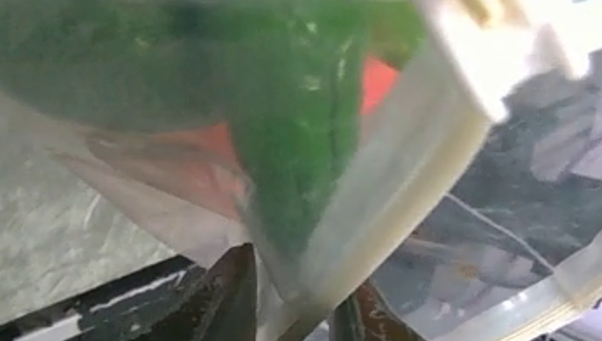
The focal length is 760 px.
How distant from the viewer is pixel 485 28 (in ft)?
0.237

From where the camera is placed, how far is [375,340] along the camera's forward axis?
9.5 centimetres

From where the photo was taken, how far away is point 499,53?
7.3 cm

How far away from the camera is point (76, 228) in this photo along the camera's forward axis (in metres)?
0.309

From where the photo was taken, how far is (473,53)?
2.86 inches

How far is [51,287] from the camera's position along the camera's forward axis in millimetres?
308
